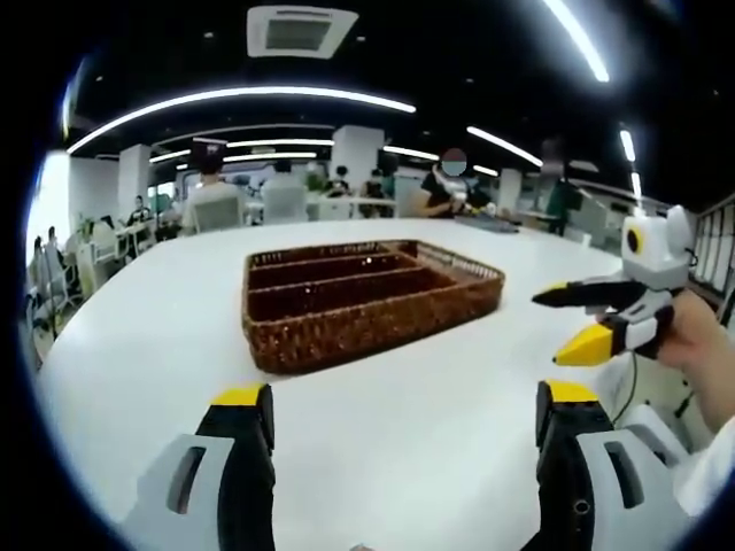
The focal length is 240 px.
Point (x=301, y=371) lies at a distance from the white counter at (x=402, y=402) of about 3.7in.
The distance between the lens and the white counter at (x=402, y=402) is 7.0in.
The estimated depth of point (x=366, y=146) from the camera is 149.6in.
